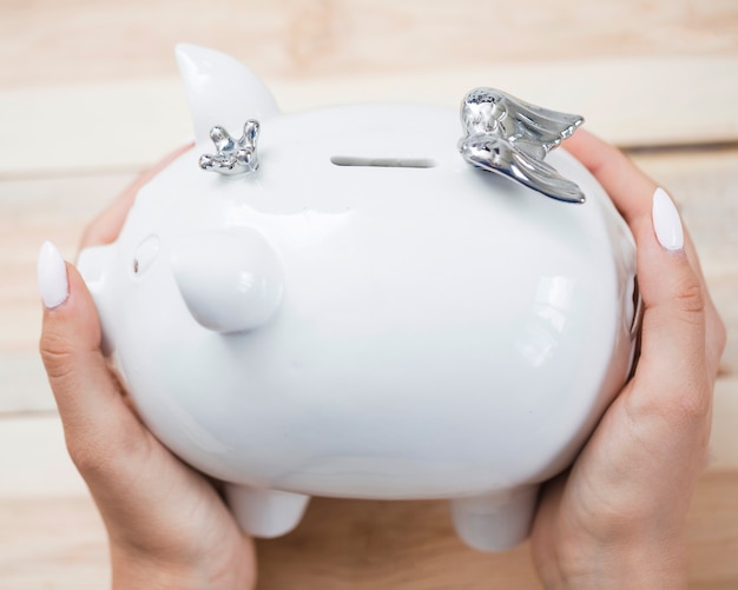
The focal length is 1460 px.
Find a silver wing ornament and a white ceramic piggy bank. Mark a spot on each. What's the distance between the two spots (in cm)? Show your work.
Silver wing ornament: pixel (516, 140), depth ≈ 42.3 cm
White ceramic piggy bank: pixel (367, 305), depth ≈ 40.9 cm
Gap across the image ≈ 6.4 cm
Depth gap = 42.3 - 40.9 = 1.4 cm
Total distance = √(gap across the image² + depth gap²) = √(6.4² + 1.4²) = 6.6 cm
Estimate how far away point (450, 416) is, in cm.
41.8
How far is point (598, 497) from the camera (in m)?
0.45
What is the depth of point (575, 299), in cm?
41.8
